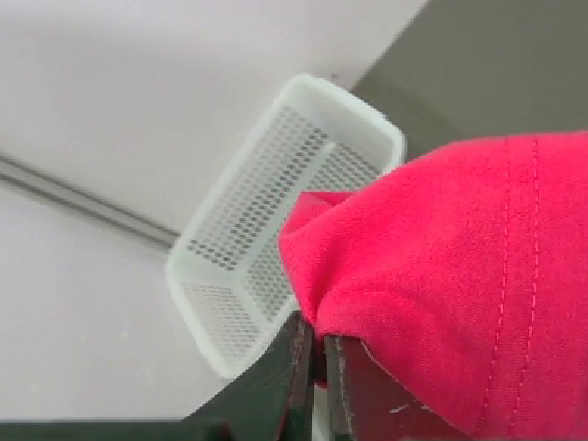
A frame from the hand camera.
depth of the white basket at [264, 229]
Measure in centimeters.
around 86.5 centimeters
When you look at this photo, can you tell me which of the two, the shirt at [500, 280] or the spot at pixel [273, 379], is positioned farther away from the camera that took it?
the shirt at [500, 280]
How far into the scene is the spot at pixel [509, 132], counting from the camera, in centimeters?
around 64.1 centimeters
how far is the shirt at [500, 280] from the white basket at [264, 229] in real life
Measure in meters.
around 0.739 meters
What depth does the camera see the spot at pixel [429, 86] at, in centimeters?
around 74.9 centimeters
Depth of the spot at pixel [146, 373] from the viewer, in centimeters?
around 64.6 centimeters
